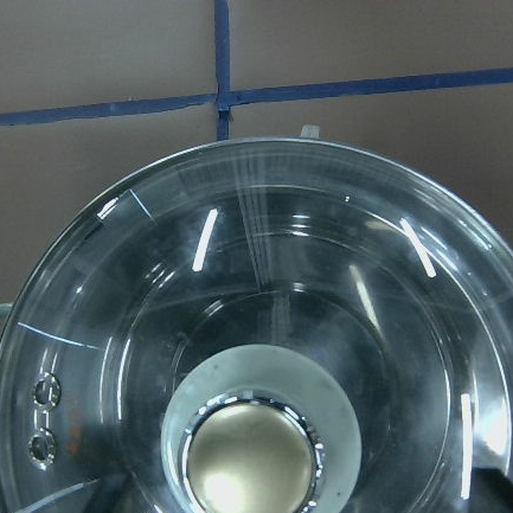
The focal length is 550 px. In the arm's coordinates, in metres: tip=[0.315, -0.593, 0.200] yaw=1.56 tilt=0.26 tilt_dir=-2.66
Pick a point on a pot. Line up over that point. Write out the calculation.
Pot: pixel (273, 423)
Where the gripper would land: (297, 486)
Gap right in the picture ≈ -0.006 m
Gap up in the picture ≈ 0.018 m
Picture right, in the arm's axes = (cos(yaw), sin(yaw)) = (cos(1.56), sin(1.56)) = (0.011, 1.000)
Picture up, in the arm's axes = (-sin(yaw), cos(yaw)) = (-1.000, 0.011)
Move = gap right × picture right + gap up × picture up = -0.006 × (0.011, 1.000) + 0.018 × (-1.000, 0.011) = (-0.018, -0.006) m
New position = tip + move = (0.315, -0.593) + (-0.018, -0.006) = (0.297, -0.599) m
Distance to move = √((-0.018)² + (-0.006)²) = 0.019 m
Lined up already (within 0.02 m)? 0.019 < 0.02, so yes
